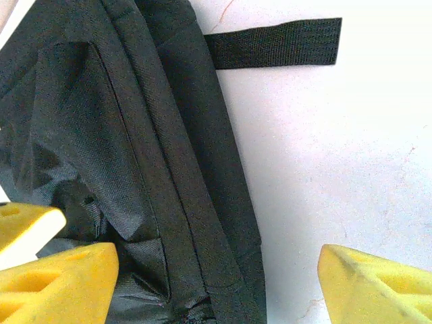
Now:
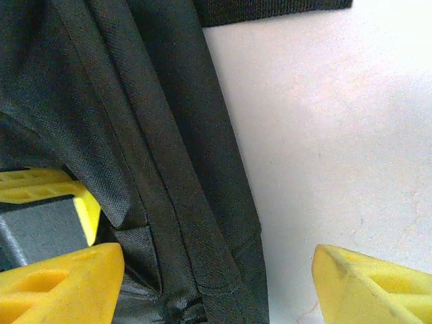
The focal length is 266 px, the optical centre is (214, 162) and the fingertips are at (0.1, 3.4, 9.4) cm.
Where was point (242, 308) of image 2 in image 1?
[245, 308]
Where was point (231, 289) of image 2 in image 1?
[235, 288]
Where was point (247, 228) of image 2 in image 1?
[248, 240]
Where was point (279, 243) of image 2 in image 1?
[277, 254]
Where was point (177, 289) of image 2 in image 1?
[187, 292]
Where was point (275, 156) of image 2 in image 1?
[273, 179]
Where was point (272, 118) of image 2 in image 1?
[271, 146]
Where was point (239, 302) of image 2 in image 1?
[242, 302]
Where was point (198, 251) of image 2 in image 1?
[208, 258]
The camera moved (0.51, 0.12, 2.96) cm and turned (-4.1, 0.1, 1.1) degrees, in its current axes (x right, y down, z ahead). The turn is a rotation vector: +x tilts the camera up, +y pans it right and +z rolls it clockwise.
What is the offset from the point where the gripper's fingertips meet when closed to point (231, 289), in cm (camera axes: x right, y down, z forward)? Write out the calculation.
In image 1: (235, 288)
Lens distortion: small
Corrected for the turn = (235, 288) rotated by (4.1, -0.1, -1.1) degrees = (236, 265)
Disparity in y = 265 - 289 = -24 px
Pixels from centre = 265 - 162 = 103 px
Depth = (focal length * move down - pixels from centre * move ahead) / disparity = (266 * 0.12 - 103 * 2.96) / (-24) = (31.92 - 304.88) / (-24) = -272.96 / (-24) = 11.4 cm
Right of the camera = (x - centre x) * depth / focal length = (231 - 214) * 11.4 / 266 = 0.7 cm
Down from the camera = (y - centre y) * depth / focal length = (289 - 162) * 11.4 / 266 = 5.4 cm
From the fingertips = (right, down, depth) - fingertips = (0.7, 5.4, 11.4) - (0.1, 3.4, 9.4) = (0.6, 2.0, 2.0) cm
Between the fingers? no
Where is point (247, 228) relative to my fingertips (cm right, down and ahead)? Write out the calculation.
In image 1: (248, 240)
Lens distortion: small
Corrected for the turn = (248, 240) rotated by (4.1, -0.1, -1.1) degrees = (248, 219)
Disparity in y = 219 - 228 = -9 px, too small to triangulate
Estimated depth ~ 15.7 cm
Right of the camera = (x - centre x) * depth / focal length = (247 - 214) * 15.7 / 266 = 1.9 cm
Down from the camera = (y - centre y) * depth / focal length = (228 - 162) * 15.7 / 266 = 3.9 cm
From the fingertips = (right, down, depth) - fingertips = (1.9, 3.9, 15.7) - (0.1, 3.4, 9.4) = (1.8, 0.5, 6.3) cm
Between the fingers? no
